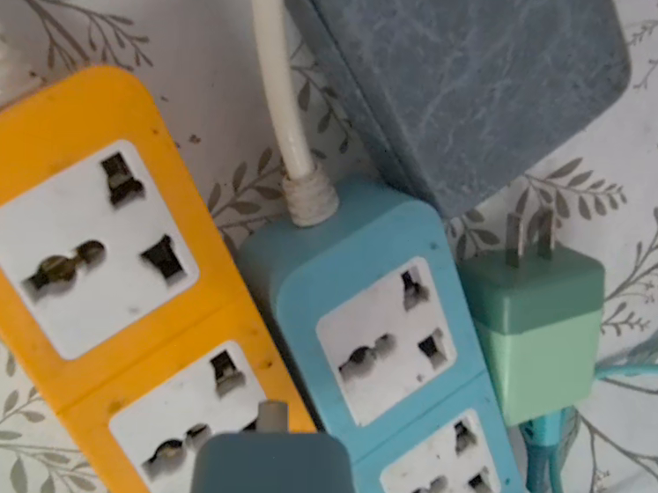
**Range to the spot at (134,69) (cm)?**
14.1 centimetres from the camera.

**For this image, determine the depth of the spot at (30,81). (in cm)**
Estimated at 13.0 centimetres.

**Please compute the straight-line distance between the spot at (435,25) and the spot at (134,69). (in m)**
I'd say 0.074 metres.

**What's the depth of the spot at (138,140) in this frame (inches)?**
Roughly 4.6 inches.

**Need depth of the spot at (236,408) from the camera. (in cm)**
Close to 14.4 centimetres.

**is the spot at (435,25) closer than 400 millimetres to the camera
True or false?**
true

